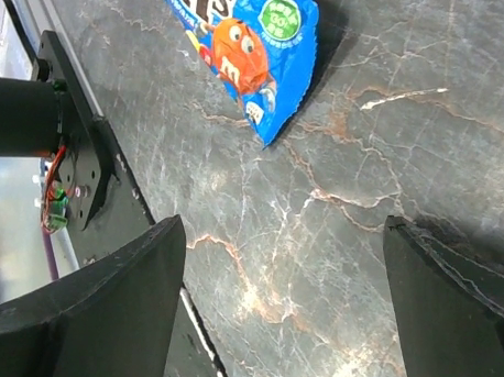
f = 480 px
Looking down from my wrist, is the blue candy bag at (250,18) off to my left? (Y/N)

Y

What depth would a depth sensor at the camera report for the blue candy bag at (250,18) (cm)? A rough figure will do. Number only.

18

